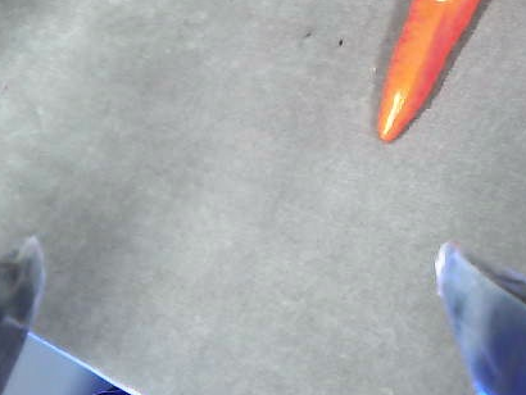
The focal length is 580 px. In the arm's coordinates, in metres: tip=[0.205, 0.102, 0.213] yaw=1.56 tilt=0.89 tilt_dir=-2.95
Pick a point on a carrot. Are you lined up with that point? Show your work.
Carrot: pixel (439, 28)
Where the gripper would land if lowered vertically: (331, 373)
Error right in the image ~ 0.079 m
Error up in the image ~ 0.186 m
Image right, in the arm's axes = (cos(yaw), sin(yaw)) = (cos(1.56), sin(1.56)) = (0.011, 1.000)
Image up, in the arm's axes = (-sin(yaw), cos(yaw)) = (-1.000, 0.011)
Move = error right * image right + error up * image up = 0.079 * (0.011, 1.000) + 0.186 * (-1.000, 0.011) = (-0.185, 0.081) m
New position = tip + move = (0.205, 0.102) + (-0.185, 0.081) = (0.020, 0.183) m
Distance to move = sqrt((-0.185)**2 + 0.081**2) = 0.202 m
Lined up (within 0.02 m)? 0.202 >= 0.02, so no
